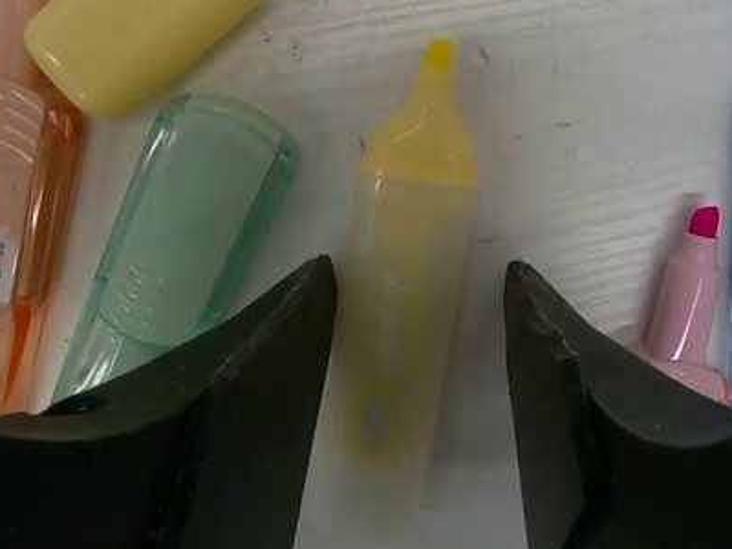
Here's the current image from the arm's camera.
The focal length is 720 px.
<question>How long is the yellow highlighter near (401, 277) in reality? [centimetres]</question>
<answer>10.4</answer>
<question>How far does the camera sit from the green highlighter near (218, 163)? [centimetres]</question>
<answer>13.3</answer>
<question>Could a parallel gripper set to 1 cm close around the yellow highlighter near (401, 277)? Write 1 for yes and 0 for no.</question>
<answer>0</answer>
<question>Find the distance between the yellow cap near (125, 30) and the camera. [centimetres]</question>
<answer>12.6</answer>
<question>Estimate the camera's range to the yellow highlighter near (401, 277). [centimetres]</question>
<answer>13.9</answer>
